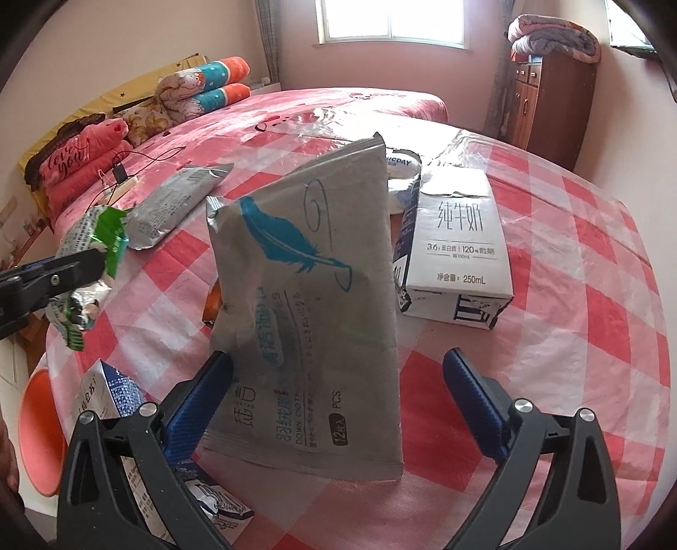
point-to-point distance the spot at <487, 248>–the white milk carton at <461, 237>	16 millimeters.
point-to-point distance the spot at <509, 214>–the spot at <133, 333>	323 millimeters.
point-to-point distance the spot at <277, 123>–the blue feather at <280, 236>	855 millimeters.
point-to-point distance the spot at <500, 262>–the spot at <370, 391>	90 millimeters.
farther of the spot at <370, 391> and the white milk carton at <461, 237>	The white milk carton at <461, 237>.
distance camera to the spot at <509, 214>	192 millimeters.
the spot at <133, 333> distance from lens	144 millimeters.
